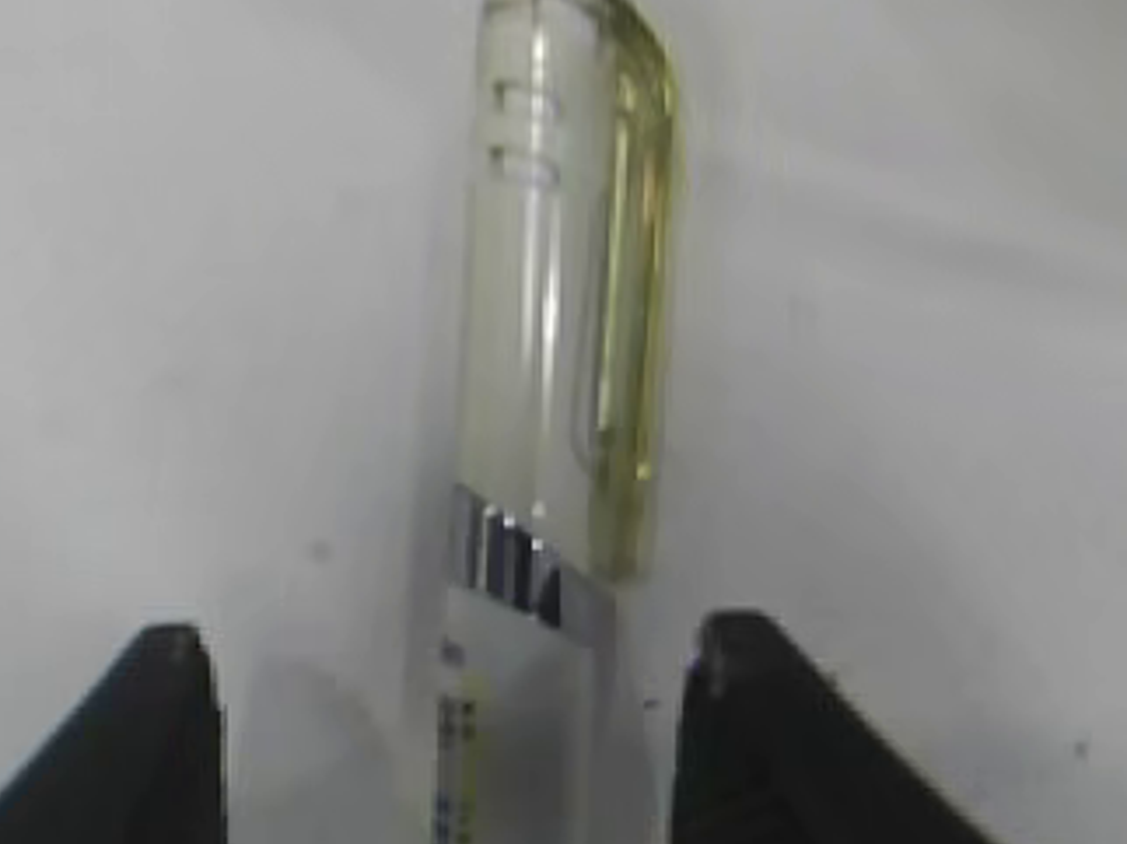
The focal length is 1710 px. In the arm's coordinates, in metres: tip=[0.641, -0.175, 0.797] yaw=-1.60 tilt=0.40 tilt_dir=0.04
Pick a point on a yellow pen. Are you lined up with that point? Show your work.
Yellow pen: pixel (540, 478)
Where the gripper would land: (438, 647)
Error right in the picture ≈ 0.008 m
Error up in the picture ≈ 0.012 m
Picture right, in the arm's axes = (cos(yaw), sin(yaw)) = (cos(-1.60), sin(-1.60)) = (-0.029, -1.000)
Picture up, in the arm's axes = (-sin(yaw), cos(yaw)) = (1.000, -0.029)
Move = error right × picture right + error up × picture up = 0.008 × (-0.029, -1.000) + 0.012 × (1.000, -0.029) = (0.012, -0.008) m
New position = tip + move = (0.641, -0.175) + (0.012, -0.008) = (0.653, -0.183) m
Distance to move = √(0.012² + (-0.008)²) = 0.014 m
Lined up (within 0.02 m)? 0.014 < 0.02, so yes
